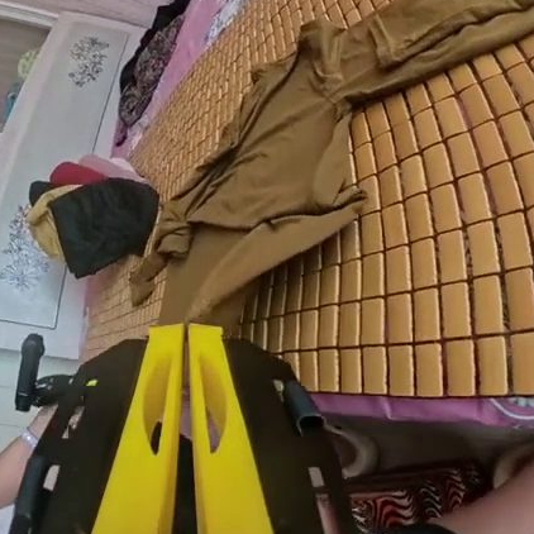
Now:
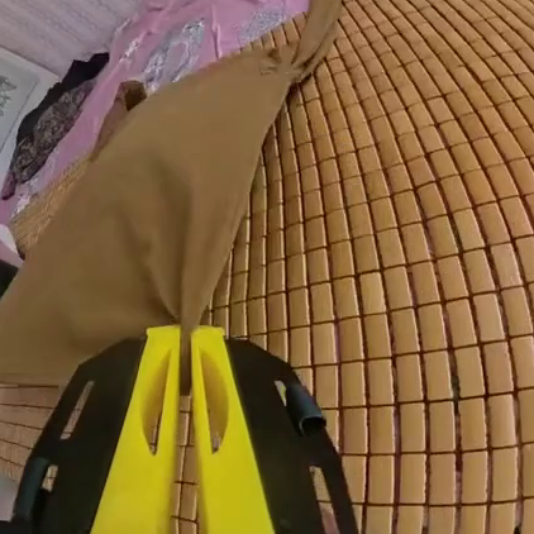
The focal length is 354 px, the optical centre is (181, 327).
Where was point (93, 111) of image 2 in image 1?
[187, 38]
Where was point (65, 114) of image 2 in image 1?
[161, 50]
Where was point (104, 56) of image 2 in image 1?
out of view
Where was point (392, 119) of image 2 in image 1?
out of view
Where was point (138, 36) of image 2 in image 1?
out of view
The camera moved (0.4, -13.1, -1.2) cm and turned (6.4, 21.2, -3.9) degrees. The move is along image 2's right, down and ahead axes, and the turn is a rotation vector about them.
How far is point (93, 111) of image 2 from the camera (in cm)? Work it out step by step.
Same point in image 1: (187, 38)
Lens distortion: too large to triangulate
Depth by eye: about 89.0 cm
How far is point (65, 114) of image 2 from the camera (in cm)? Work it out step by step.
Same point in image 1: (161, 50)
Lens distortion: too large to triangulate
Depth by eye: about 99.3 cm
